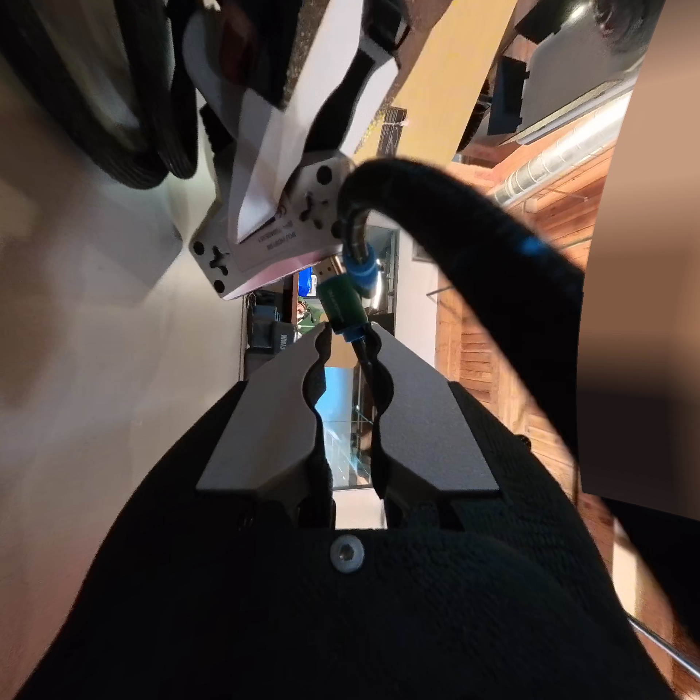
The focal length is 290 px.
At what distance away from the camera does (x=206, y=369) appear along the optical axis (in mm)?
225

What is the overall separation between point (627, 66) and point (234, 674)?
186mm

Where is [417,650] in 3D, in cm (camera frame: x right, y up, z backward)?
(0.9, -4.1, -4.0)

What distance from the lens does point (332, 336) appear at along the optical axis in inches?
69.66

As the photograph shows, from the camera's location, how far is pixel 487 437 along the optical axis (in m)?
0.076

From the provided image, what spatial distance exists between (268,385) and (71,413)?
5.0cm

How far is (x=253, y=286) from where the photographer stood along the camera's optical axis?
0.515ft

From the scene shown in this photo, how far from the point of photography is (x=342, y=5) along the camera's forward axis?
0.088 m

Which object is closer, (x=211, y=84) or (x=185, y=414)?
(x=211, y=84)

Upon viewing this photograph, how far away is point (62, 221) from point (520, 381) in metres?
0.106

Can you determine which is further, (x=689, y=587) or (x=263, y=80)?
(x=263, y=80)

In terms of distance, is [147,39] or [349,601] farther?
[147,39]

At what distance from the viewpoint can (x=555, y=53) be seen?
655 mm

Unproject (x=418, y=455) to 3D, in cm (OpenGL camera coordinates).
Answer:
(1.7, -2.6, -7.1)

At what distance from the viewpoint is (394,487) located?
0.235 feet

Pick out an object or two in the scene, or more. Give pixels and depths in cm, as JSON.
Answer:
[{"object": "green HDMI plug", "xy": [341, 303], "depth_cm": 14.1}]

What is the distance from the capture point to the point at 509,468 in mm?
68

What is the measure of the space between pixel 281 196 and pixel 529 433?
12.270 feet
